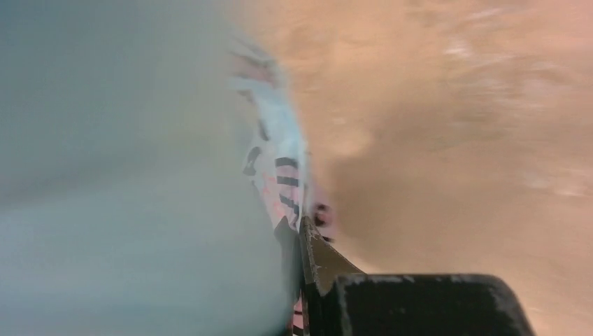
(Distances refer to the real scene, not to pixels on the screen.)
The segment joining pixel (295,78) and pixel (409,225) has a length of 23 cm.
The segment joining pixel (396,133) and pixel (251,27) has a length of 27 cm.
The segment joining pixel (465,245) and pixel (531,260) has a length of 5 cm.
